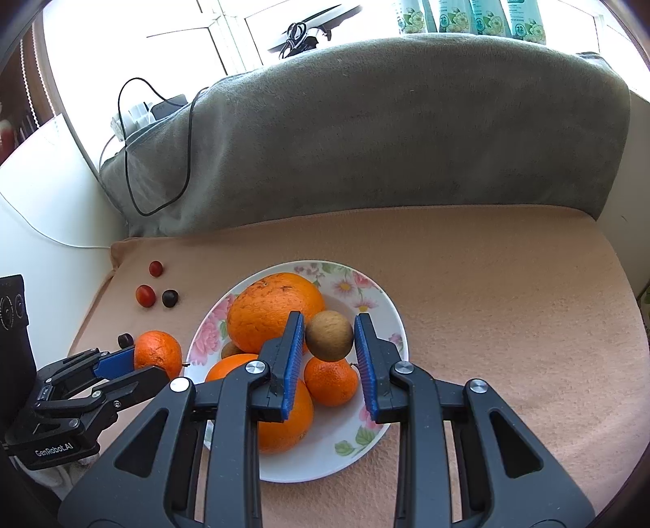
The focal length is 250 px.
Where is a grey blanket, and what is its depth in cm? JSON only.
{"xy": [416, 120], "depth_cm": 18.3}
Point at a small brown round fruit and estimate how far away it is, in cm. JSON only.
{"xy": [328, 332], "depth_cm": 11.2}
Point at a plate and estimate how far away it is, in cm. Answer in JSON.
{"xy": [344, 433], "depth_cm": 12.5}
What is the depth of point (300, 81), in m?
0.18
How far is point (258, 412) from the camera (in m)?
0.07
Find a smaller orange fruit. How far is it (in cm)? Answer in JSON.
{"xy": [157, 347], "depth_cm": 12.3}
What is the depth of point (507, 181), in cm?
20.0
